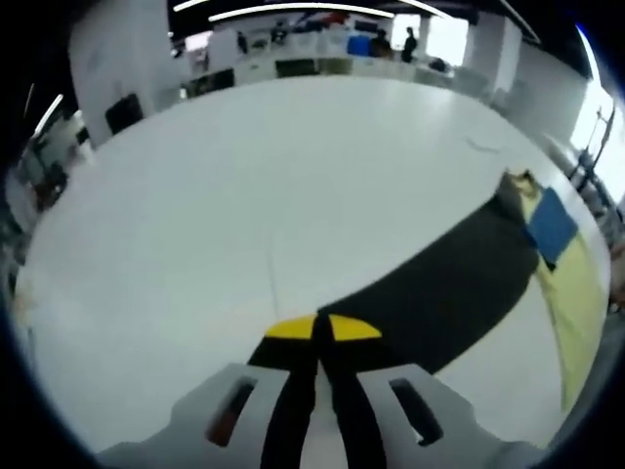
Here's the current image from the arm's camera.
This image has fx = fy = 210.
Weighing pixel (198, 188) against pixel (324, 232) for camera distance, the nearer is pixel (324, 232).
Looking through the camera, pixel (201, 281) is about 16.9 centimeters away.
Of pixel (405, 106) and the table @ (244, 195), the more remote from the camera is pixel (405, 106).
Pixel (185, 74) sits 130.1 centimeters from the camera.
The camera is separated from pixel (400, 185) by 25.3 centimeters.
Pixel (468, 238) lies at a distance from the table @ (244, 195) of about 27.0 centimeters.
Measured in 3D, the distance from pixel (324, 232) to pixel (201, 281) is 13.1 centimeters.
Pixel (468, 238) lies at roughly 19.5 centimeters from the camera.
